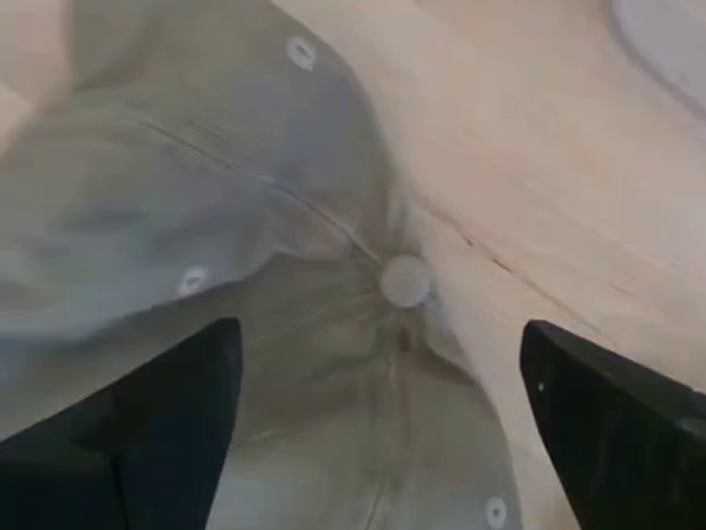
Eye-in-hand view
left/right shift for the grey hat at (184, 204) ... 53 mm left
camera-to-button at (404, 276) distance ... 174 mm
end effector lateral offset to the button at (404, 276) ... 10 mm right
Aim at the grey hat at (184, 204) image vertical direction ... up
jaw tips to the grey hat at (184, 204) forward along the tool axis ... 50 mm
